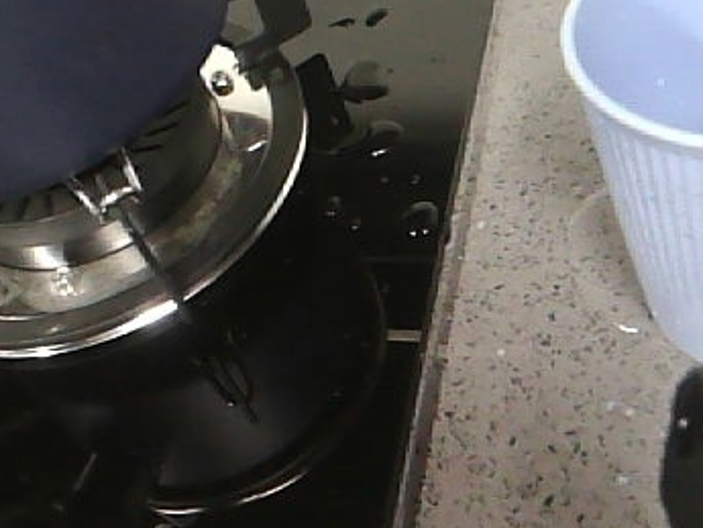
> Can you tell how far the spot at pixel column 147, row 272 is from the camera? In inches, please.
13.7 in, roughly.
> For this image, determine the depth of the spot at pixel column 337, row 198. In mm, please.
Estimated at 368 mm.
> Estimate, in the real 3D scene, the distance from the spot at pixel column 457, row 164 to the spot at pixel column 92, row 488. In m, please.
Close to 0.166 m.
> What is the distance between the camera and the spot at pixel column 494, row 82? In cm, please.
About 39.1 cm.
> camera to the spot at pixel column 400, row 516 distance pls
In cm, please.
Its depth is about 29.0 cm.
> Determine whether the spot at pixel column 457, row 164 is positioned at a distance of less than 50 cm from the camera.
yes
